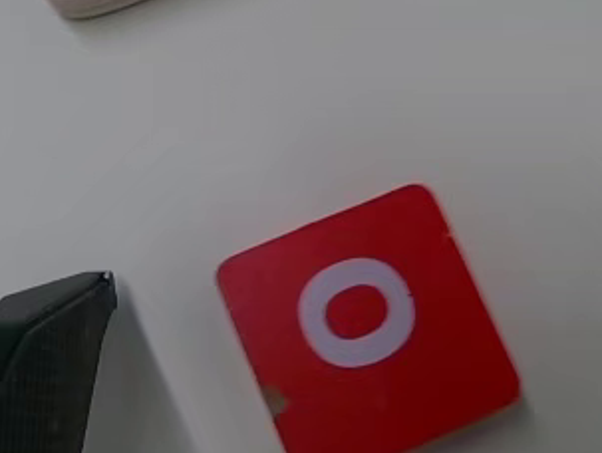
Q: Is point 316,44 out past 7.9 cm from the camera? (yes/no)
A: yes
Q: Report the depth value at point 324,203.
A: Estimated at 11 cm.
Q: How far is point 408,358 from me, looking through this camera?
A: 9 cm from the camera.
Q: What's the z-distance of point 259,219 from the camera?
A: 11 cm or so.
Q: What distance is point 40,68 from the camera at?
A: Depth: 11 cm.
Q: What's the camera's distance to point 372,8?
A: It's roughly 12 cm from the lens.
